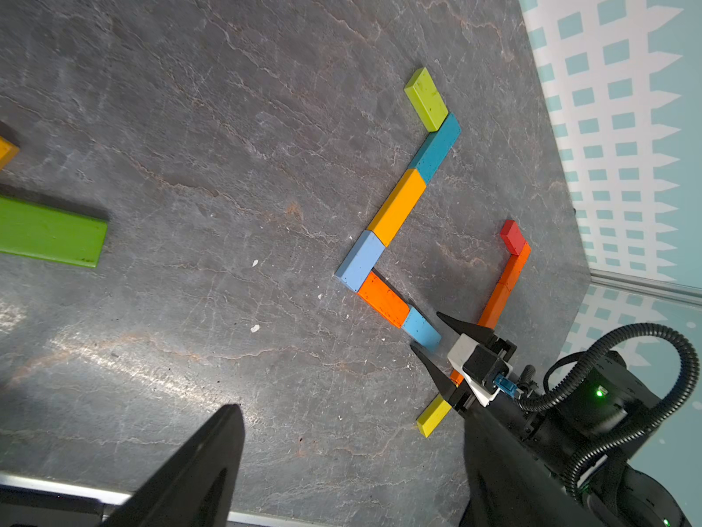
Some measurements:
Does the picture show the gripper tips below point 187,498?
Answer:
No.
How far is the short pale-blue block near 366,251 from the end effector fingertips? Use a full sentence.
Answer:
The distance from the fingertips to the short pale-blue block near 366,251 is 23.6 centimetres.
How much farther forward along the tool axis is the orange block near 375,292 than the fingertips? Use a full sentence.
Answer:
The orange block near 375,292 lies ahead of the gripper tips, along the gripper axis, by 22.6 centimetres.
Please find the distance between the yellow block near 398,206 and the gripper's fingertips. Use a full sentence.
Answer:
The gap between the jaw tips and the yellow block near 398,206 is about 27.2 centimetres.
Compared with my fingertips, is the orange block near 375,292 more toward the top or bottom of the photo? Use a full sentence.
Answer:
The orange block near 375,292 is closer to the top edge than the fingertips.
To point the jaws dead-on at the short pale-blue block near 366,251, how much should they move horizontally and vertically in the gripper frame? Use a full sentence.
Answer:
The in-plane displacement from the gripper axis to the short pale-blue block near 366,251 amounts to 1.8 centimetres to the right and 5.4 centimetres down.
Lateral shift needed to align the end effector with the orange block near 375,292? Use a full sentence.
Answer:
Lining my fingers up with the orange block near 375,292 takes a sideways move of 2.9 centimetres to the right.
